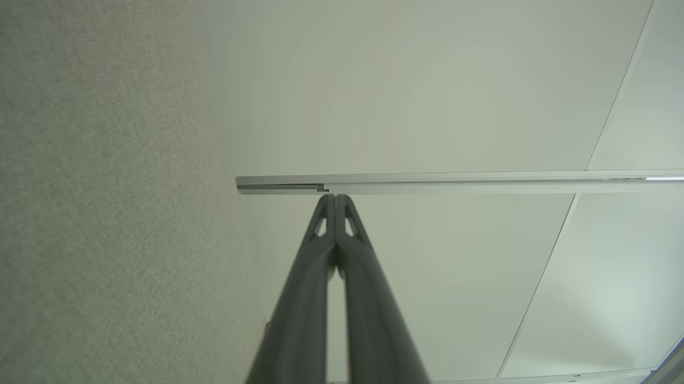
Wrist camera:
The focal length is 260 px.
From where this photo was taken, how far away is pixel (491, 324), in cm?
106.0 cm
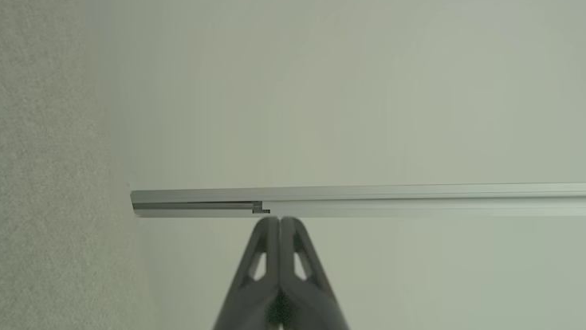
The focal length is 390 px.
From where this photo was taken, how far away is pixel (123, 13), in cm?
62.5 cm
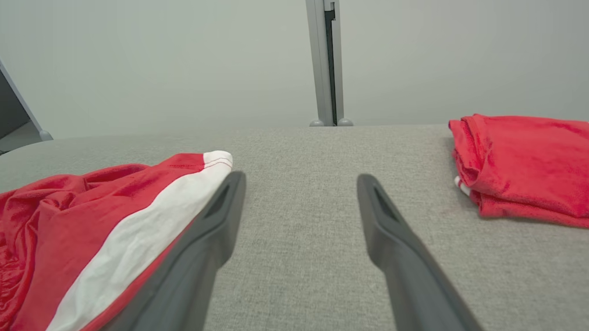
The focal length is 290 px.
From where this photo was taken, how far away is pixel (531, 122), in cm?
29.0 cm
